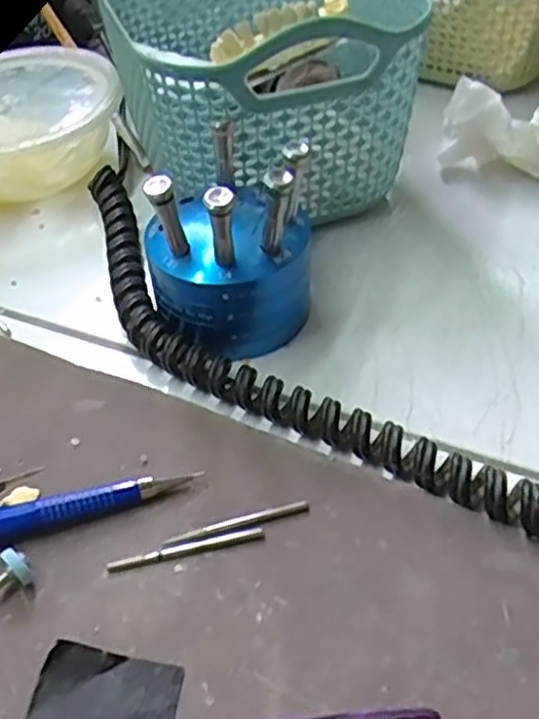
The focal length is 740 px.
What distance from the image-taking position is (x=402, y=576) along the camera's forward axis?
20.3 centimetres

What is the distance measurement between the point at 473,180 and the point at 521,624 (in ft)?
0.693

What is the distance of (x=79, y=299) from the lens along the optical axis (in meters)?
0.292

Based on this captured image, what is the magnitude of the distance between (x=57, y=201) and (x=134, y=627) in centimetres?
21.3

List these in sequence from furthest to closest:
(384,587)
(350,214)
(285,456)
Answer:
(350,214), (285,456), (384,587)

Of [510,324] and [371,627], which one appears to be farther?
[510,324]

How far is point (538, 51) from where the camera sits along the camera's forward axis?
1.233 ft

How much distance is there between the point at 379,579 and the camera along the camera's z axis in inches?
7.99

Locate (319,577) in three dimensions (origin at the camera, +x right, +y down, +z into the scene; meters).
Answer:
(0.013, 0.059, 0.203)

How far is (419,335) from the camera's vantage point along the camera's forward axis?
0.897 feet

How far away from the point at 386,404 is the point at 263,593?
7.9 centimetres

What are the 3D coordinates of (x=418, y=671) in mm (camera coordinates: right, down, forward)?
(36, 76, 185)

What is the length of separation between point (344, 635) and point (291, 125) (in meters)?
0.175

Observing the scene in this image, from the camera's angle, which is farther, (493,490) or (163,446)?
(163,446)

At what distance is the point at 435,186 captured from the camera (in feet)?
1.111

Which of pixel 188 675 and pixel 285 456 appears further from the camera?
pixel 285 456

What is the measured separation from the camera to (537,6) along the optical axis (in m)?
0.353

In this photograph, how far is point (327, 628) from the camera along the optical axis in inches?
7.60

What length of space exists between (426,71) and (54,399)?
10.97 inches

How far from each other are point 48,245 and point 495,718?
244 mm

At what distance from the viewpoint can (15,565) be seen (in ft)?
0.650

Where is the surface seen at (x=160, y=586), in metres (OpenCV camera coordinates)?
(-0.030, 0.061, 0.202)

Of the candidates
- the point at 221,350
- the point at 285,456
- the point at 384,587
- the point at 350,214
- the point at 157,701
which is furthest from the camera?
the point at 350,214
